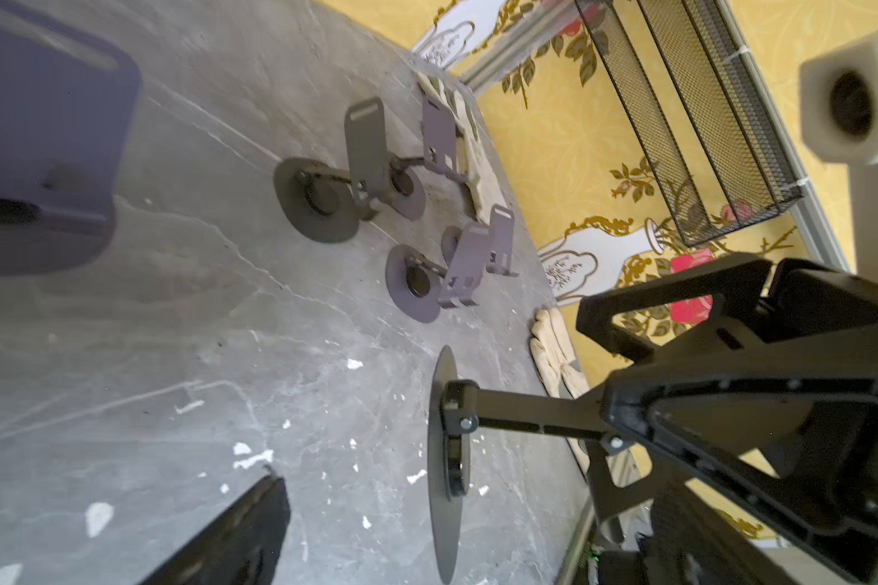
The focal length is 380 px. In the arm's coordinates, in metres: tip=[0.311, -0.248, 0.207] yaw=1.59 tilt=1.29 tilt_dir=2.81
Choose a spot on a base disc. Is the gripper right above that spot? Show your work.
Base disc: pixel (332, 228)
Spot straight below the gripper: (175, 546)
Offset right in the image ≈ 0.031 m
Offset up in the image ≈ 0.235 m
Image right, in the arm's axes = (cos(yaw), sin(yaw)) = (cos(1.59), sin(1.59)) = (-0.019, 1.000)
Image up, in the arm's axes = (-sin(yaw), cos(yaw)) = (-1.000, -0.019)
Move = offset right · image right + offset up · image up = 0.031 · (-0.019, 1.000) + 0.235 · (-1.000, -0.019) = (-0.236, 0.027) m
New position = tip + move = (0.311, -0.248) + (-0.236, 0.027) = (0.075, -0.221) m
Length of the move = √((-0.236)² + 0.027²) = 0.238 m
Lined up (within 0.02 m)? 0.238 ≥ 0.02, so no
